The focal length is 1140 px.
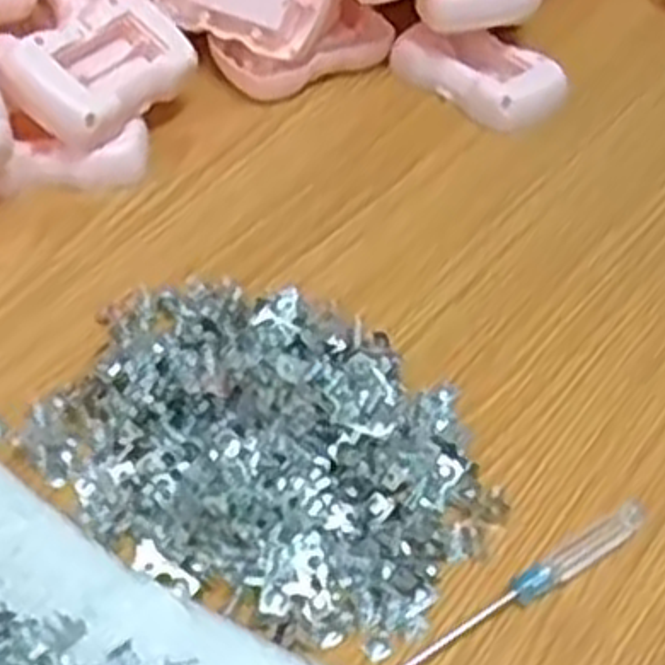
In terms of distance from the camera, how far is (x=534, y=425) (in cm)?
41.5

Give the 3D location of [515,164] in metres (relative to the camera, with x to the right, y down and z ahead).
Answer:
(0.087, -0.080, 0.540)

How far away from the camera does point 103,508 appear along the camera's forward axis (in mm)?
377

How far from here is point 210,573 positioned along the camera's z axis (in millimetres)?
360

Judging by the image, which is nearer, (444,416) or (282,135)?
(444,416)

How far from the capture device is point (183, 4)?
581 mm

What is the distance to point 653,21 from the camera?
2.132 feet

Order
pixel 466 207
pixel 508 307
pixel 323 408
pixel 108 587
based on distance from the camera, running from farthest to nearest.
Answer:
1. pixel 466 207
2. pixel 508 307
3. pixel 323 408
4. pixel 108 587

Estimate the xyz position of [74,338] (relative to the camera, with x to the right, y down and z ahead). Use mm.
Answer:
(-98, 2, 443)

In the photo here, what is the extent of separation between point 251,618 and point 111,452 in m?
0.082

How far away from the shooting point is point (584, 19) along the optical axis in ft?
2.230

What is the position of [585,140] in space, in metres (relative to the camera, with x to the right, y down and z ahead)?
(0.126, -0.096, 0.563)

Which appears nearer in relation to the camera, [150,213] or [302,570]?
[302,570]

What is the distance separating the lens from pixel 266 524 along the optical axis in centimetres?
36.5

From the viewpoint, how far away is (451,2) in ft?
1.807

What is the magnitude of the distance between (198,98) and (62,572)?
0.286m

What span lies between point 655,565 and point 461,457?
7.5cm

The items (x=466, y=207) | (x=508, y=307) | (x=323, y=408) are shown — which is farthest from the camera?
(x=466, y=207)

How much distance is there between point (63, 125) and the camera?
0.494m

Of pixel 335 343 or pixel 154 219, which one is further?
pixel 154 219

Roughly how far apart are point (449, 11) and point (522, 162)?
0.272 feet

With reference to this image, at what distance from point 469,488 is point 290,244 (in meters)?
0.153

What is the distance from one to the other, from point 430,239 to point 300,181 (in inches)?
2.71
